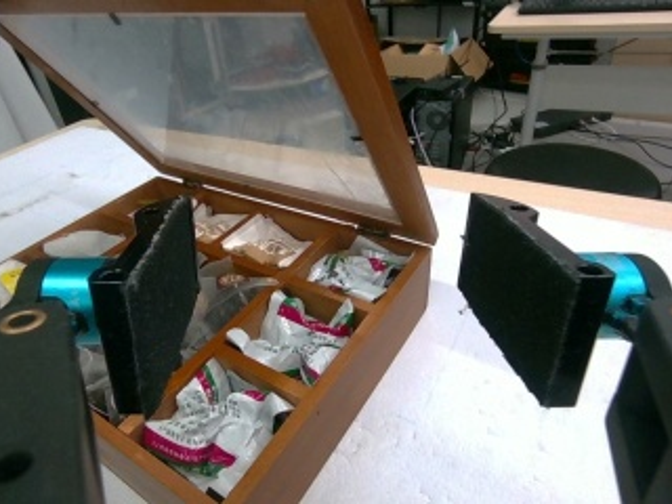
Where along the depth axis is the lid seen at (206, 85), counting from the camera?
25.2 centimeters
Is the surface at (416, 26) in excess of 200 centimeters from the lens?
yes
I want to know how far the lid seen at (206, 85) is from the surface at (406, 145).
11.8 centimeters
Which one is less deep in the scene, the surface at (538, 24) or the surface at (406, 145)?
the surface at (406, 145)
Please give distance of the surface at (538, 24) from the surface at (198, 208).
118.1 centimeters
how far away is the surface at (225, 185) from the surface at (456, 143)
168.4 centimeters
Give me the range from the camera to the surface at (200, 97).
26.7 centimeters
